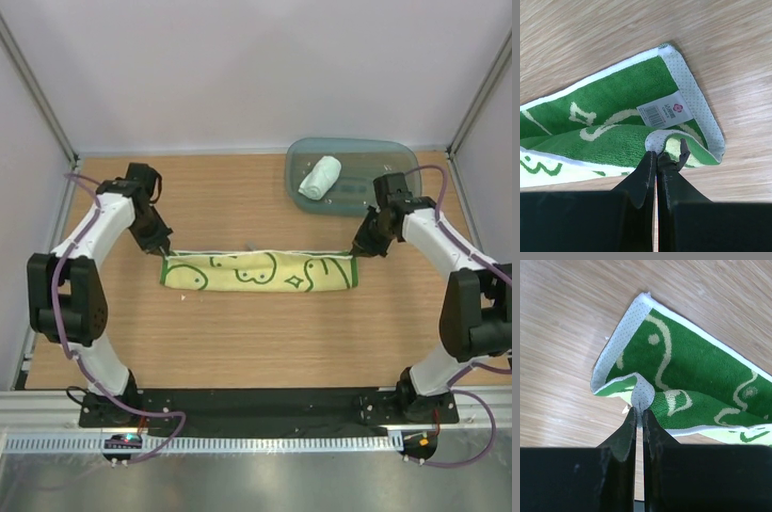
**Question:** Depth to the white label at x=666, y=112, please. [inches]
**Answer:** 8.7

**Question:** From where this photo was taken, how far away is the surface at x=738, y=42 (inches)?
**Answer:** 6.6

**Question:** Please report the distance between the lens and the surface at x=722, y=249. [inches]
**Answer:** 1.1

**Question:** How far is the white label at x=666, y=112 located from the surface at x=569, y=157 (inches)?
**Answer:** 3.9

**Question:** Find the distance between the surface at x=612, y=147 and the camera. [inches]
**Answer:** 8.1

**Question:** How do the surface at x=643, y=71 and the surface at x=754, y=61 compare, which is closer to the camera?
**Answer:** surface at x=754, y=61

